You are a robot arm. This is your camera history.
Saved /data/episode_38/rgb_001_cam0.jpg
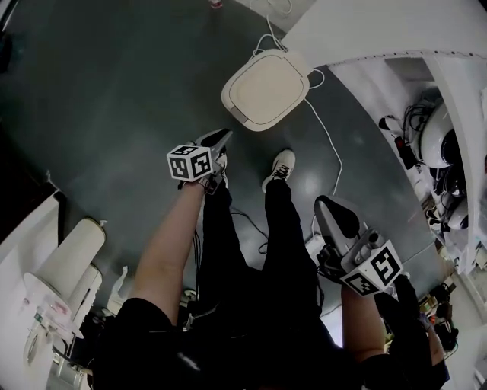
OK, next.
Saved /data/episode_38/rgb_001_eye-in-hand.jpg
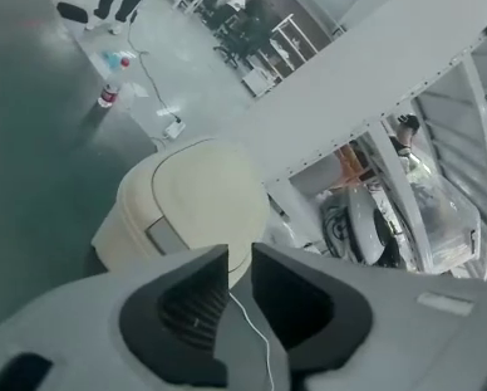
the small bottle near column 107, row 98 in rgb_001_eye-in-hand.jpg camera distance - 56.3 centimetres
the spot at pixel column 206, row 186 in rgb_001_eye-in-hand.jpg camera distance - 28.8 centimetres
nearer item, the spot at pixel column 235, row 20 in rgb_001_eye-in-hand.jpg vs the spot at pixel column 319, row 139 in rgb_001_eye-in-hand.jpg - The spot at pixel column 319, row 139 in rgb_001_eye-in-hand.jpg
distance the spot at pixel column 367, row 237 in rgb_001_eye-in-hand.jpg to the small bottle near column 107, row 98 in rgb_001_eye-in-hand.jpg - 122.3 centimetres
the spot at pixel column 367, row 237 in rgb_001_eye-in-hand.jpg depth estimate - 77.5 centimetres
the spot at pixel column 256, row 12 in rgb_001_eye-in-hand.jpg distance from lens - 343.5 centimetres
